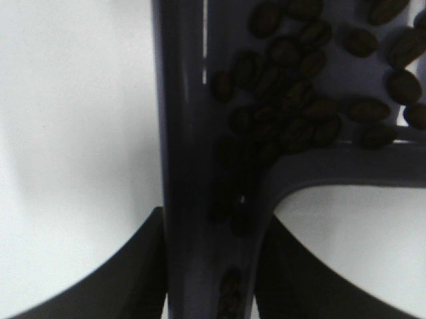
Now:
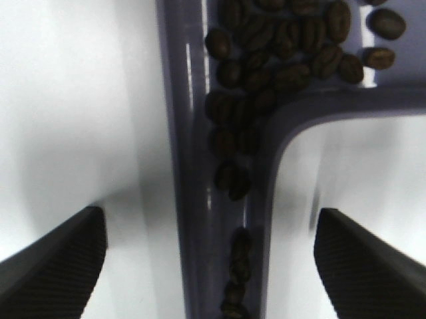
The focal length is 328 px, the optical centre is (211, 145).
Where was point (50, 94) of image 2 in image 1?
out of view
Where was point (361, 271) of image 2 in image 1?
on the gripper
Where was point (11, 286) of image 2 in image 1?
on the gripper
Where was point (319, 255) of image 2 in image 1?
on the gripper
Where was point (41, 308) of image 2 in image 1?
on the gripper
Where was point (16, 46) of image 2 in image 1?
out of view
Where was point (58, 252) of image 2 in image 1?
on the gripper
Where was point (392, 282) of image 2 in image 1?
on the gripper
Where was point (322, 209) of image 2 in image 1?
on the gripper
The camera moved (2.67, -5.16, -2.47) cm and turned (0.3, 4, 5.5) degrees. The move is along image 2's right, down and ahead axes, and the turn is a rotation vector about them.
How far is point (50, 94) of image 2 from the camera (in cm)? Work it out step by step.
In image 1: out of view, so can't triangulate
Depth by eye ≈ 10.1 cm
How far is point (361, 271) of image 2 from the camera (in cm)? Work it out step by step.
In image 1: it moves with the camera, so can't triangulate
Depth by eye ≈ 9.1 cm
